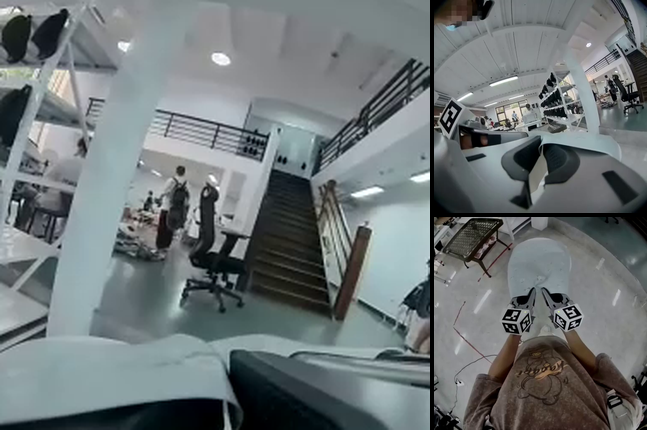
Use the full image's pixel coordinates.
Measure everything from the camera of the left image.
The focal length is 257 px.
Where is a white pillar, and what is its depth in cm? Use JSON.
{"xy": [126, 174], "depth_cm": 144.4}
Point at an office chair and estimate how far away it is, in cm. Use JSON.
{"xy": [218, 268], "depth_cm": 241.5}
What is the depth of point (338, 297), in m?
3.04
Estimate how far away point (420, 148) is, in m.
2.71
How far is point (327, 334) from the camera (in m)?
2.36
